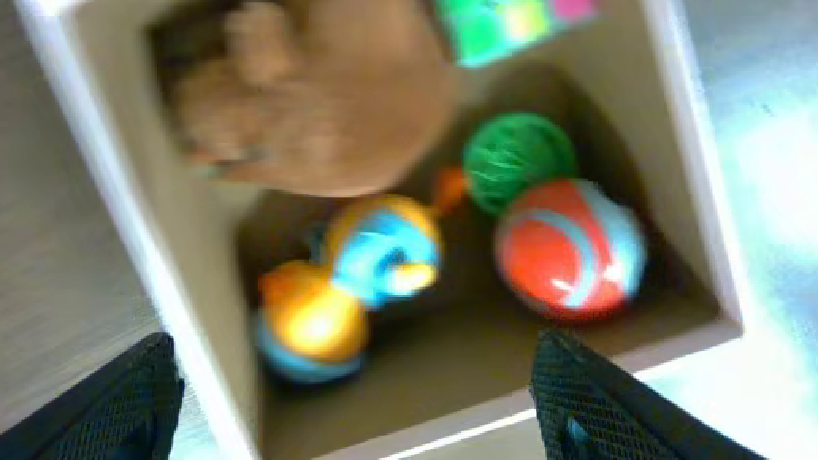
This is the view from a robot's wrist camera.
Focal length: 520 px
how far is the brown plush toy away from the gripper tips
Answer in inches.
Answer: 3.9
